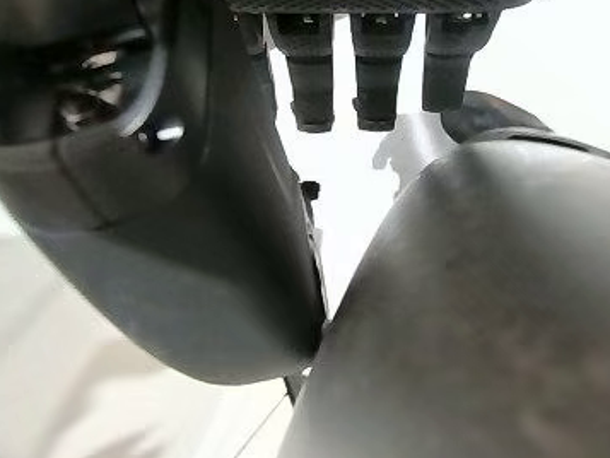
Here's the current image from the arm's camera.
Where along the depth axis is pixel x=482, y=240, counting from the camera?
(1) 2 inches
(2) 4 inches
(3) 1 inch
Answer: 2
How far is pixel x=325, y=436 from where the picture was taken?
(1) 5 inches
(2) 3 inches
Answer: 2
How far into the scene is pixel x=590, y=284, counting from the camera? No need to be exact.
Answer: 3 inches
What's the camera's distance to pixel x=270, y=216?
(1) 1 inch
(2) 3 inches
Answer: 2
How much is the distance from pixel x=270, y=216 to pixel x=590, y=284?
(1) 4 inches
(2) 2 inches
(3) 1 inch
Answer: 2
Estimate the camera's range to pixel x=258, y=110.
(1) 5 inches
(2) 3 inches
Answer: 2
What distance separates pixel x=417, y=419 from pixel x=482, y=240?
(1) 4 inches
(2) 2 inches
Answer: 2
